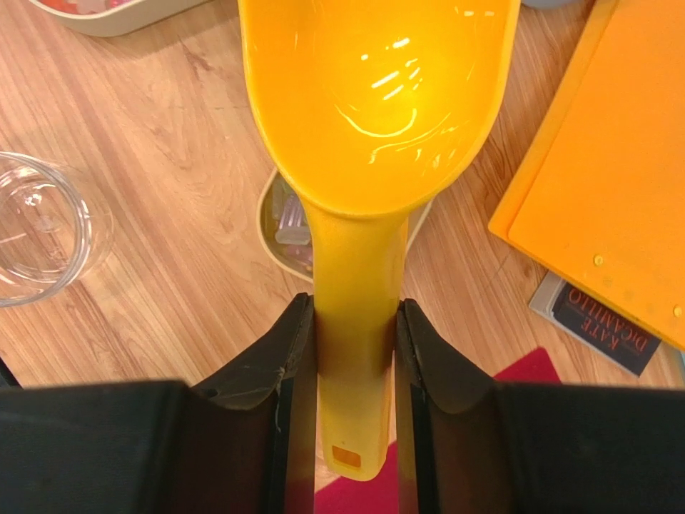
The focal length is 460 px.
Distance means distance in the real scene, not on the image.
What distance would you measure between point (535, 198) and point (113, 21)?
0.289m

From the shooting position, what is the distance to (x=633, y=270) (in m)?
0.339

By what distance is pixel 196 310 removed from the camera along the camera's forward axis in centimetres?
33.2

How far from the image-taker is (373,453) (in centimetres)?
15.0

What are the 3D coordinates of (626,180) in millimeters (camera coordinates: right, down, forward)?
(214, -58, 334)

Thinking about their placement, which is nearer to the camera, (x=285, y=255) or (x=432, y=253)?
(x=285, y=255)

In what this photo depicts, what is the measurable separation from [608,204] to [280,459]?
340 mm

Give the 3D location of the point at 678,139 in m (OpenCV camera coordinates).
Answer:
(0.262, -0.091, 0.344)

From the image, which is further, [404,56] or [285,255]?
[285,255]

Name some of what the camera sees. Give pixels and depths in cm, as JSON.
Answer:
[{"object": "smooth yellow scoop", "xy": [372, 96], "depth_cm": 10.7}]

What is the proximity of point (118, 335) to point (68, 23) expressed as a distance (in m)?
0.196

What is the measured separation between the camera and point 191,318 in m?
0.332

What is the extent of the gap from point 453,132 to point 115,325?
0.297 meters

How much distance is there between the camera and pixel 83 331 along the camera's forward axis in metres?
0.320

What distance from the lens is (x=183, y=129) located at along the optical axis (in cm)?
31.3

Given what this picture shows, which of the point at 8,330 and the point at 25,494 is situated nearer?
the point at 25,494

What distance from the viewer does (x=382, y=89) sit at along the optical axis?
106 millimetres

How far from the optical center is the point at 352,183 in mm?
107
